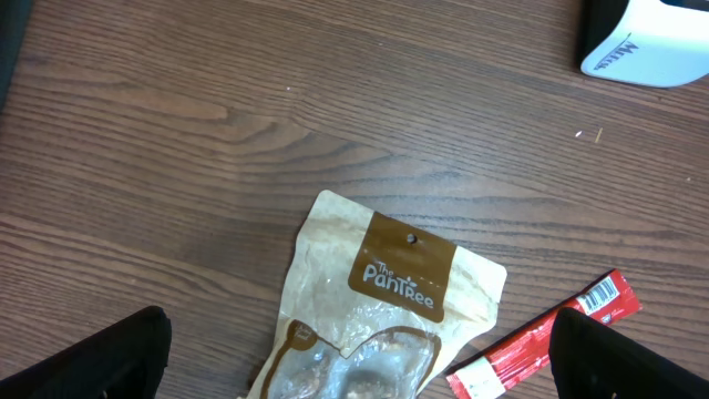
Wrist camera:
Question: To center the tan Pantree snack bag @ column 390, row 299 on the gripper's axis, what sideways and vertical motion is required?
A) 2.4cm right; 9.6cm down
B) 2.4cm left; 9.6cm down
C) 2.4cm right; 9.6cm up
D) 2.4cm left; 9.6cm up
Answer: A)

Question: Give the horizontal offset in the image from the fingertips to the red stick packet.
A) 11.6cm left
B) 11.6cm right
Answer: B)

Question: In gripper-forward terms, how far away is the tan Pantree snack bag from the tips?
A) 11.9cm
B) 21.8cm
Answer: A)

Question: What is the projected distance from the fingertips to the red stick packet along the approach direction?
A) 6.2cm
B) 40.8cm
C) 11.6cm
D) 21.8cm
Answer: C)

